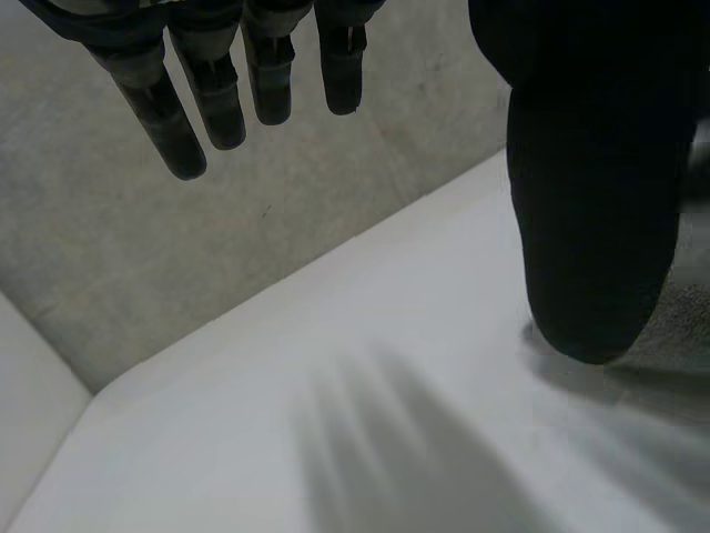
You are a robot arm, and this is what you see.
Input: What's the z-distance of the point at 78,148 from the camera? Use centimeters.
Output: Around 58.1 centimeters.
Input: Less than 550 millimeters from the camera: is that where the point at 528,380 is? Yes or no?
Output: yes
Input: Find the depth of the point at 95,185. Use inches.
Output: The camera is 23.5 inches from the point at 95,185.
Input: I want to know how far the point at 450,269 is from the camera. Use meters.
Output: Maybe 0.413 meters.
